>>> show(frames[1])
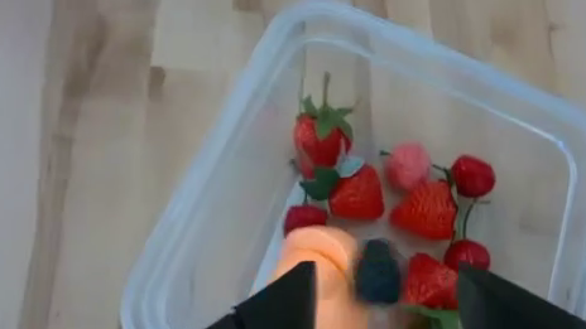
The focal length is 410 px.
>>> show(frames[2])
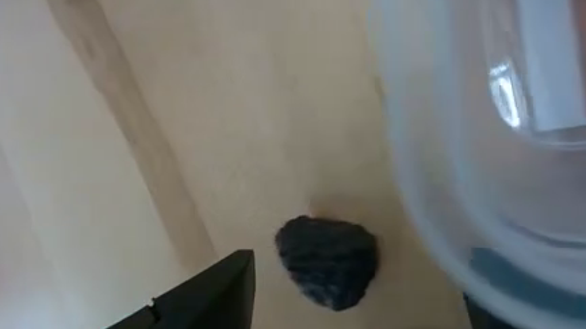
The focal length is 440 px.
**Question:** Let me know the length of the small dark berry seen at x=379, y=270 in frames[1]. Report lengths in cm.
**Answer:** 3 cm.

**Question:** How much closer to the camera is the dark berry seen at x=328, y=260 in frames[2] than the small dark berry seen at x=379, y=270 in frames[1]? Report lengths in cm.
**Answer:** 6 cm.

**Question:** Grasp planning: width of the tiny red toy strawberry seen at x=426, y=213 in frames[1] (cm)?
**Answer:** 3 cm.

